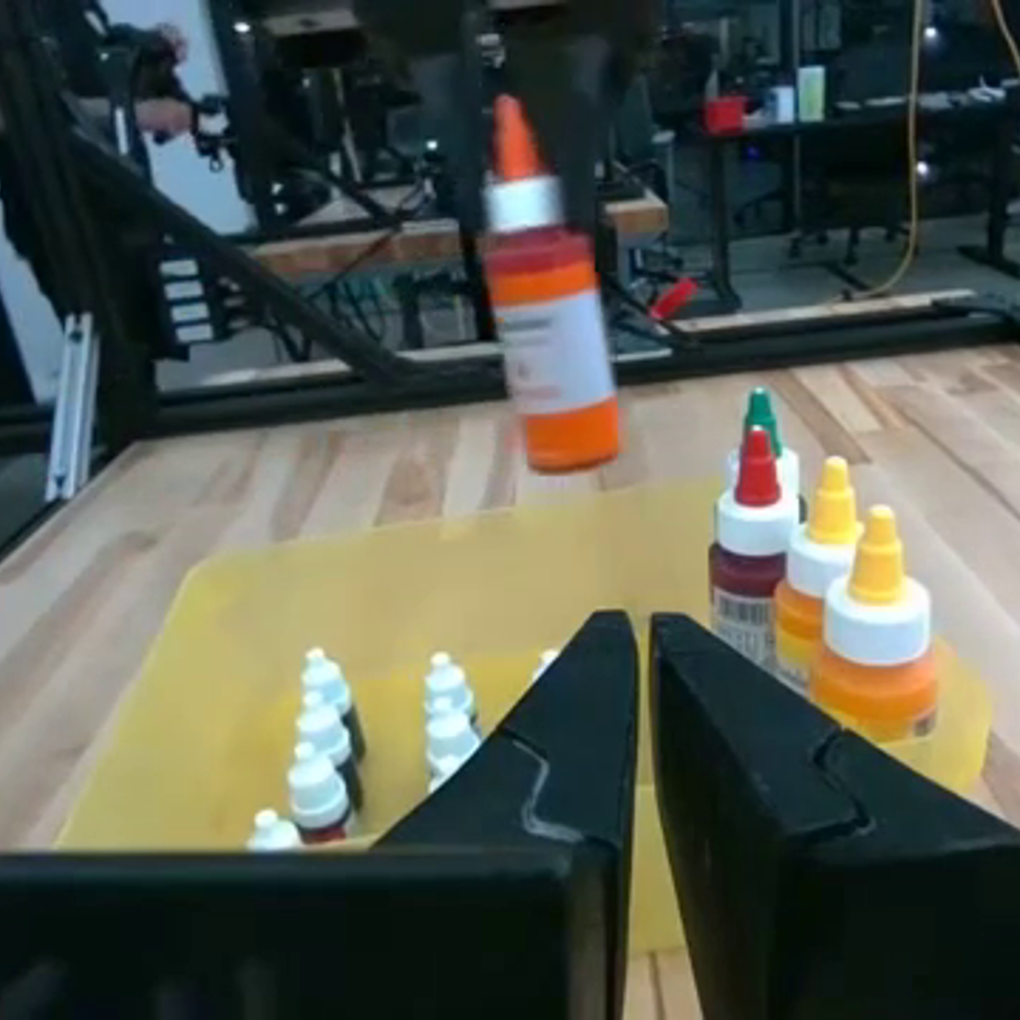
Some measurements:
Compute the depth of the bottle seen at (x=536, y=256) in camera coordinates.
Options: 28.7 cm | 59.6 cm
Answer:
28.7 cm
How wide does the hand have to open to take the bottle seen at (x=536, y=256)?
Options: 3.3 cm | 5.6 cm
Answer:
3.3 cm
